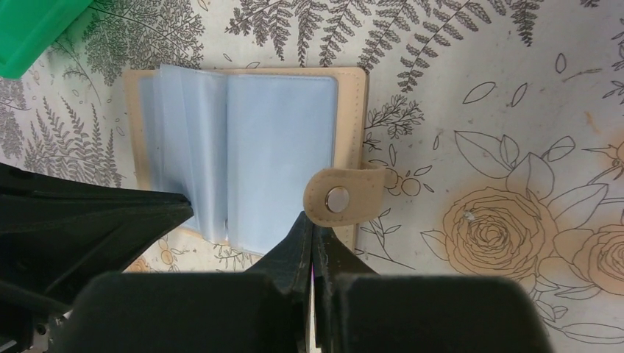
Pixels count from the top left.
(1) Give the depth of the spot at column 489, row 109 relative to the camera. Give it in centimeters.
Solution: Maybe 12.1 cm.
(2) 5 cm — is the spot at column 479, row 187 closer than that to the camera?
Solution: no
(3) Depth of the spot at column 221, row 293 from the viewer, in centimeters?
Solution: 3.2 cm, roughly.
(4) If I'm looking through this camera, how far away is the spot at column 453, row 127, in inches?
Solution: It's 5.0 in away.
